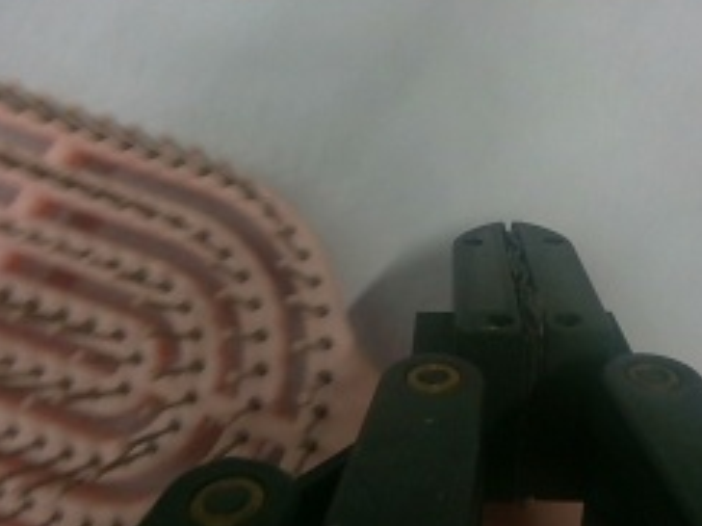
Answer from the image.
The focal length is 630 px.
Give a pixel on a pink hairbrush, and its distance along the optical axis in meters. [53, 330], 0.12 metres
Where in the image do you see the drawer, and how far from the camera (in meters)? Not found.
